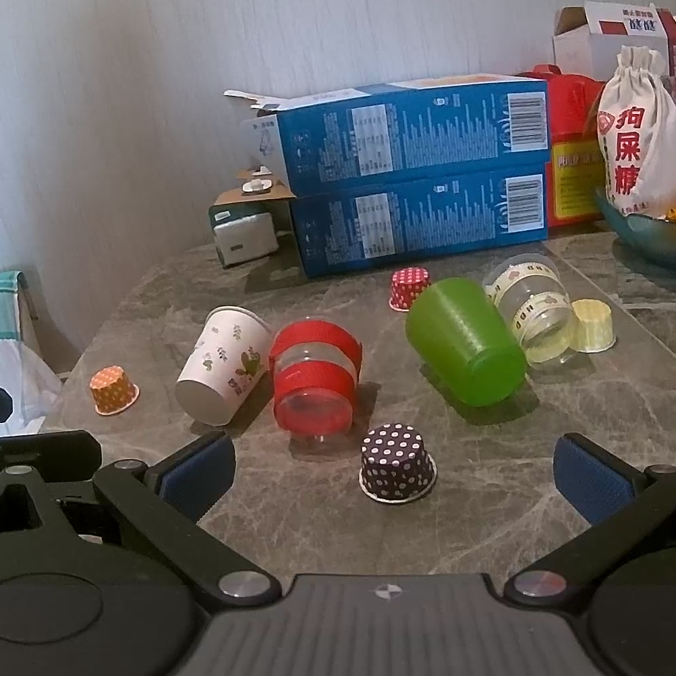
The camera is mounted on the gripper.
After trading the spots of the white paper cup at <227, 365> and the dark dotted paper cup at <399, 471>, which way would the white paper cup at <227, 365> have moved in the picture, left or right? right
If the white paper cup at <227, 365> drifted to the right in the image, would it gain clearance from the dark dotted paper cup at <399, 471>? no
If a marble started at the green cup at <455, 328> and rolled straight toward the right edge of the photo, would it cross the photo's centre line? no
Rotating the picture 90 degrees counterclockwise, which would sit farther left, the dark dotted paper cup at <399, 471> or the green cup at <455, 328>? the green cup
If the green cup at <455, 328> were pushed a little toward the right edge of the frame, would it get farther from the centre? yes
